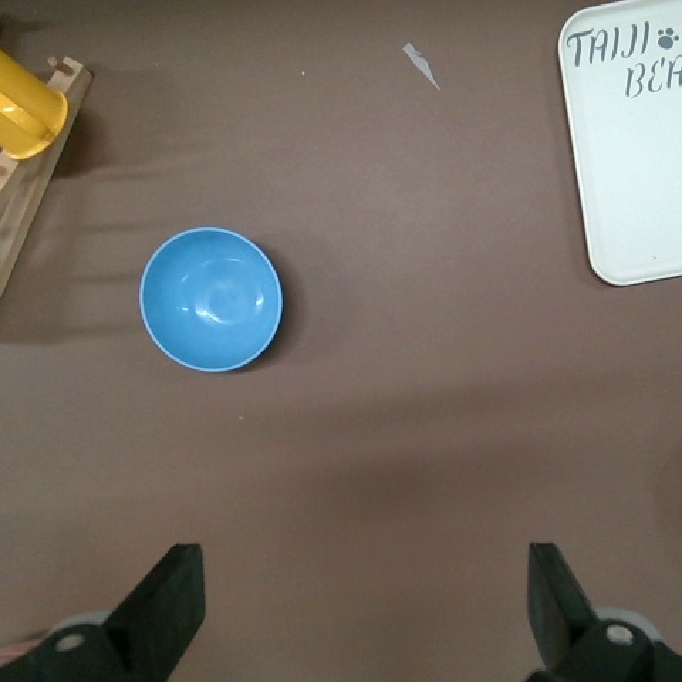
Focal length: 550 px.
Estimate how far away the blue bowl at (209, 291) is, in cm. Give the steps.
Physical size ~ 13.3 cm
Edges: (159, 248), (261, 350)
Size in pixels = sqrt((261 - 159)**2 + (350 - 248)**2) = 144 px
Distance from the camera = focal length * physical size / size in pixels = 550 * 13.3 / 144 = 50.8 cm
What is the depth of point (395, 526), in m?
0.58
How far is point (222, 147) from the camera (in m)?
0.55
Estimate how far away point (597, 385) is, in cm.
55.8
